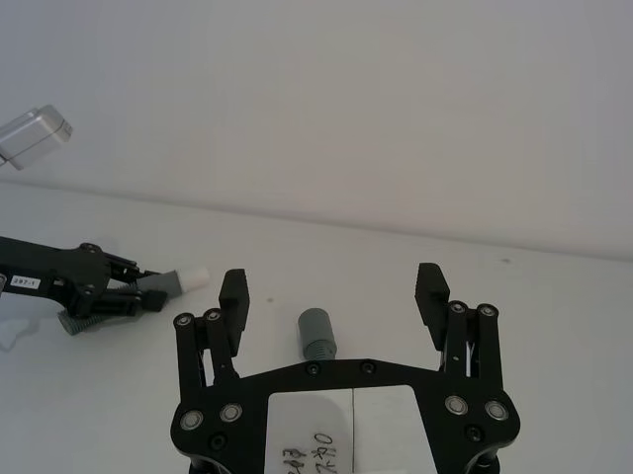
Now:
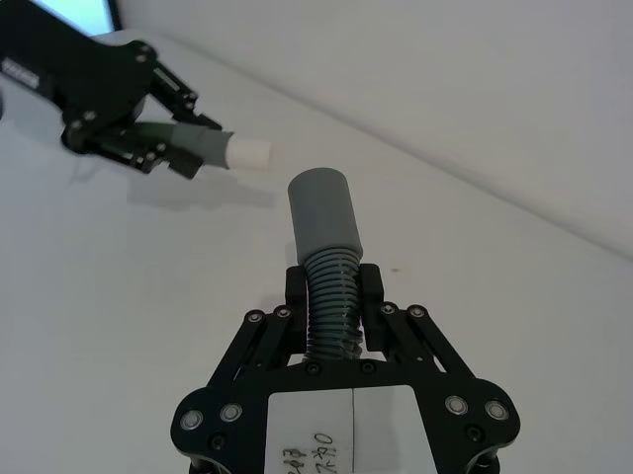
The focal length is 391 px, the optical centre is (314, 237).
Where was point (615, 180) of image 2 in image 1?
[411, 211]
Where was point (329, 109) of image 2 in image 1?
[199, 200]
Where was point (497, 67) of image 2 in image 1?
[313, 150]
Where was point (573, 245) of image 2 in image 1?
[398, 260]
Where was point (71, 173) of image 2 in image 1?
out of view
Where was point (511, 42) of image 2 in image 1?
[317, 133]
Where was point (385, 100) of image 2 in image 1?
[242, 185]
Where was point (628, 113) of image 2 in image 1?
[399, 166]
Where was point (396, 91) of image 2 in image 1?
[249, 177]
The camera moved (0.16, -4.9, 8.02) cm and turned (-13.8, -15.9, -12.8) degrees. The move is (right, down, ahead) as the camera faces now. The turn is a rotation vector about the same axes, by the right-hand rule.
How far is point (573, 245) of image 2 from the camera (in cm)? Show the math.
Same point in image 1: (398, 260)
Lens distortion: small
Corrected for the turn = (398, 260) rotated by (13.8, 15.9, 12.8) degrees = (526, 196)
Disparity in y = 196 − 245 = -49 px
Pixels from centre = 196 − 237 = -41 px
Depth = (focal length × move down − pixels from centre × move ahead) / disparity = (391 × (-4.9) − (-41) × 8.02) / (-49) = (-1915.9 − (-328.82)) / (-49) = -1587.08 / (-49) = 32.4 cm
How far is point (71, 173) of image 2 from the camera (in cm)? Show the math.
Same point in image 1: out of view, so can't triangulate
Depth ≈ 33.6 cm
